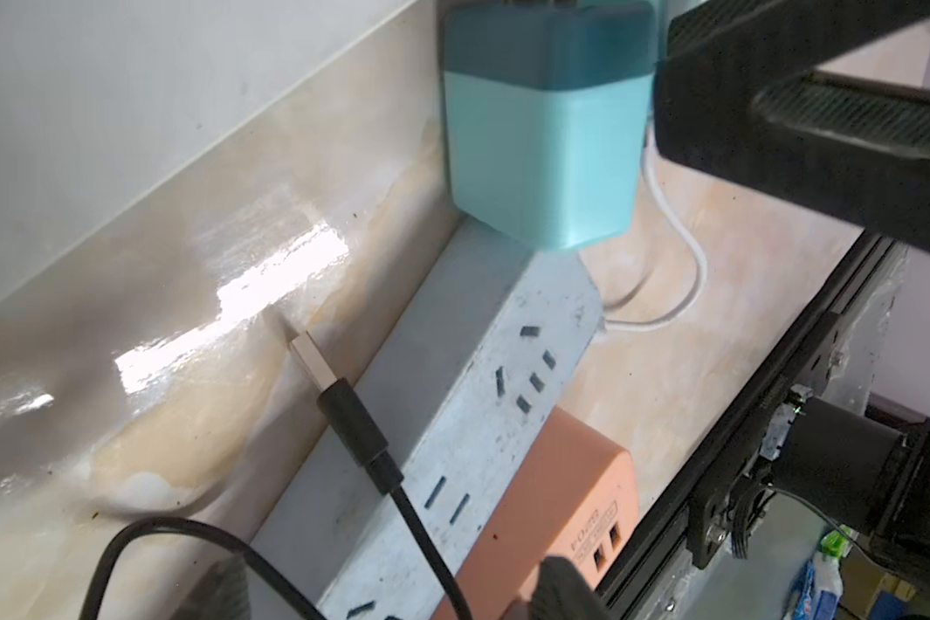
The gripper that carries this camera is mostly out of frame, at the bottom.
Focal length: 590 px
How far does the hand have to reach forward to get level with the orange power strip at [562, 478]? 7.9 centimeters.
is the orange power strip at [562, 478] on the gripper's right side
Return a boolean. True
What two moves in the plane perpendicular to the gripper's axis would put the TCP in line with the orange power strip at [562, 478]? 5.8 centimeters right, 5.5 centimeters down.
